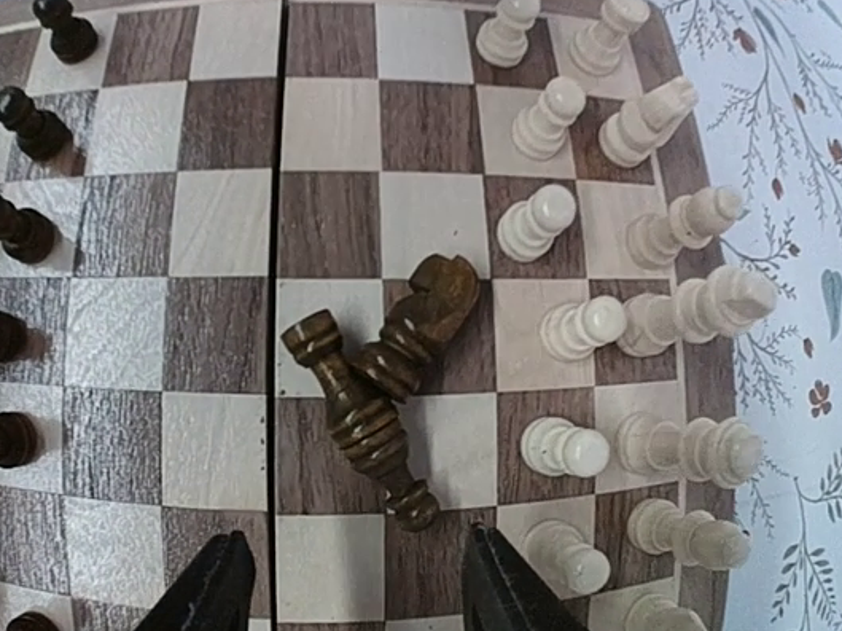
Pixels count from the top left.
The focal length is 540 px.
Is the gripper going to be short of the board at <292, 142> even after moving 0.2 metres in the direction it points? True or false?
False
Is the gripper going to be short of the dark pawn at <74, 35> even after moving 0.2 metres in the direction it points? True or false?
False
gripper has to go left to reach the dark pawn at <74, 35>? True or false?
True
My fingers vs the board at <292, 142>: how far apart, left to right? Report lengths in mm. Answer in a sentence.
The lateral move that lines the hand up with the board at <292, 142> is 16 millimetres left.
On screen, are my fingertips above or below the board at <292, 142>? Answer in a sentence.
In the photo, the fingertips are below the board at <292, 142>.
